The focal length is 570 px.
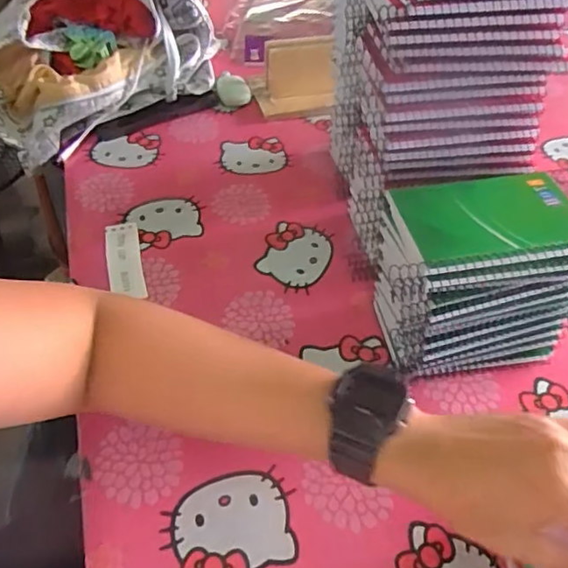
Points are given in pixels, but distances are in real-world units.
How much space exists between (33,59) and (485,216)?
549mm

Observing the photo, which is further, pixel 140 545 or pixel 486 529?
pixel 140 545

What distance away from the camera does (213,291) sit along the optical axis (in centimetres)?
53.2

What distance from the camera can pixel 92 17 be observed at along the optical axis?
69.6 cm

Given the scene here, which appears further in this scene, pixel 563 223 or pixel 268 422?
pixel 563 223

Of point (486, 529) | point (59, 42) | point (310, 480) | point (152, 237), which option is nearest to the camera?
point (486, 529)

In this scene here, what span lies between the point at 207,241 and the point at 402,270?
255mm

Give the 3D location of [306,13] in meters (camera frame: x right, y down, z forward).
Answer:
(0.038, -0.457, 0.937)

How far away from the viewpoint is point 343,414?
30.4 centimetres

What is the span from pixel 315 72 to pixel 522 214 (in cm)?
41.5

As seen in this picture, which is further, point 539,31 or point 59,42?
point 59,42

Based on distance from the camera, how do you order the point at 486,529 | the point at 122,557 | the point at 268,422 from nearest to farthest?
the point at 486,529 < the point at 268,422 < the point at 122,557

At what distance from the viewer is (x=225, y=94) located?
0.736 m

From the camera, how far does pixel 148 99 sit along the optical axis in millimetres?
716

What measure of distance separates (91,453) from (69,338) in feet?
0.445

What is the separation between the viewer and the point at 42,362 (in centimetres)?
31.4

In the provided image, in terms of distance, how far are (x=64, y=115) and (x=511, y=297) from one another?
522mm

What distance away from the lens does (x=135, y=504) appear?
39.9 cm

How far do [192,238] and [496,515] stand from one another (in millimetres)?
388

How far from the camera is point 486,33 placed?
40.2 cm

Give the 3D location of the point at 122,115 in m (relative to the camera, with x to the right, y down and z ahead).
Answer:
(-0.199, -0.209, 0.694)

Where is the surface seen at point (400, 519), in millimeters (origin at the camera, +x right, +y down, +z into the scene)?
(80, 161, 398)

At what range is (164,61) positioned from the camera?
71.7cm
